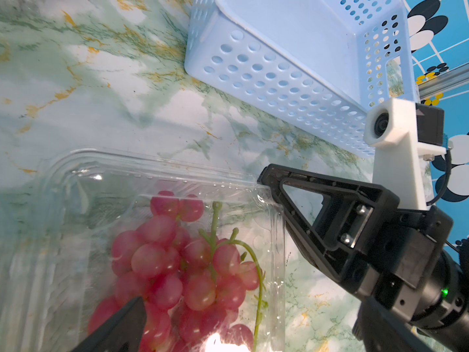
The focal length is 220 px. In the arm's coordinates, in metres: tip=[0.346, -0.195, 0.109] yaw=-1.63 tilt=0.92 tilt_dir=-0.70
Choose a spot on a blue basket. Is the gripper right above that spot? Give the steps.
Blue basket: at (342, 76)
Where the gripper would land: (171, 277)
Offset right in the picture ≈ 0.263 m
Offset up in the picture ≈ 0.274 m
Picture right, in the arm's axes = (cos(yaw), sin(yaw)) = (cos(-1.63), sin(-1.63)) = (-0.059, -0.998)
Picture up, in the arm's axes = (-sin(yaw), cos(yaw)) = (0.998, -0.059)
Move = offset right × picture right + offset up × picture up = 0.263 × (-0.059, -0.998) + 0.274 × (0.998, -0.059) = (0.258, -0.279) m
Target = tip + move = (0.346, -0.195) + (0.258, -0.279) = (0.604, -0.474) m
Length of the move = √(0.258² + (-0.279)²) = 0.380 m
Lined up (within 0.02 m)? 0.380 ≥ 0.02, so no
